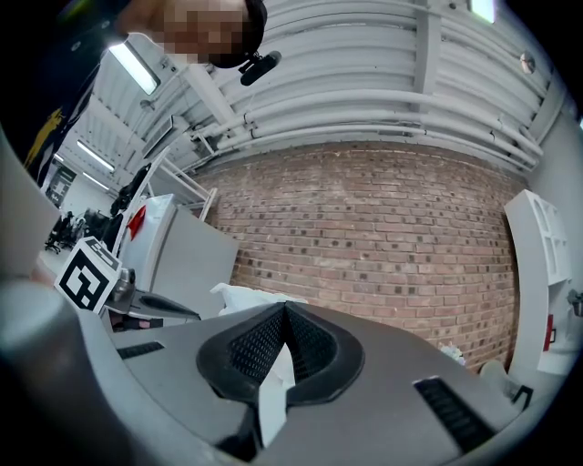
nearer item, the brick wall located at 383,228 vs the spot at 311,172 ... The brick wall located at 383,228
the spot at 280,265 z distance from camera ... 86.8 cm
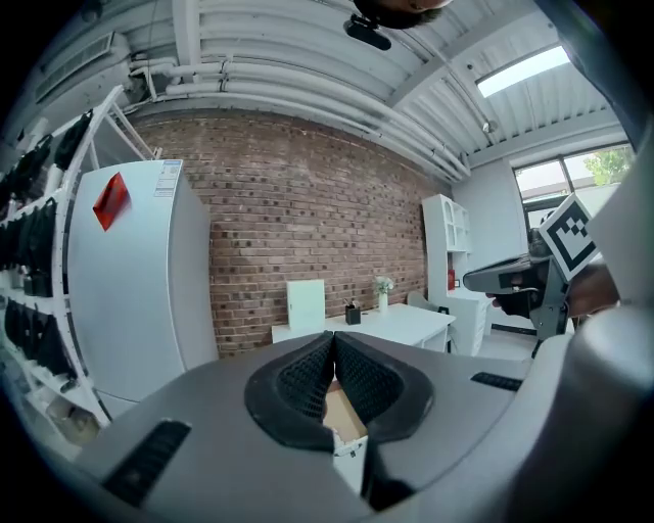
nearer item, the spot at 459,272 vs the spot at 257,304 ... The spot at 257,304
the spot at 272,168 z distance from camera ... 113.9 cm
